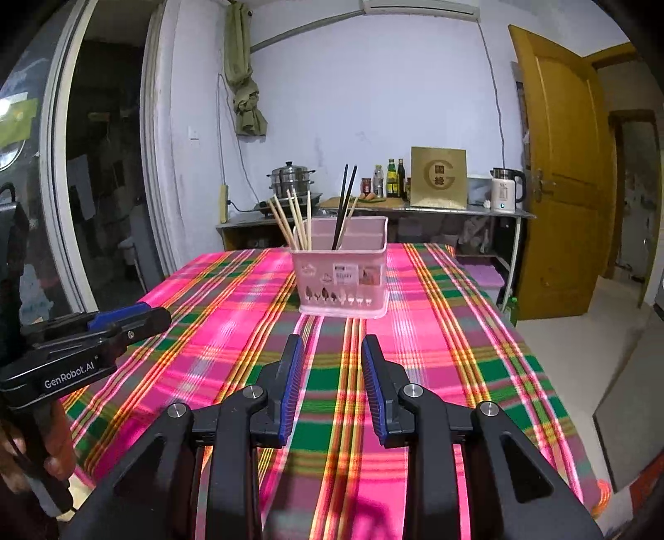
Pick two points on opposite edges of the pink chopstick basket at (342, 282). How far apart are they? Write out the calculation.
Real size ~ 14.2 cm
Edge pixels: (294, 268), (386, 267)
Size in the image = sqrt((386 - 294)**2 + (268 - 267)**2) = 92 px
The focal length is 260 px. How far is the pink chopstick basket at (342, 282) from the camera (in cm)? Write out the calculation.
Depth = focal length * real size / size in the image = 260 * 14.2 / 92 = 40.1 cm
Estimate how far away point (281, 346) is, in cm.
34.6
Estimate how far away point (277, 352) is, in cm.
33.5
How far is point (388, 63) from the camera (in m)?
1.23
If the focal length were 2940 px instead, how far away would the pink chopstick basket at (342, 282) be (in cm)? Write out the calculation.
Depth = focal length * real size / size in the image = 2940 * 14.2 / 92 = 453.8 cm
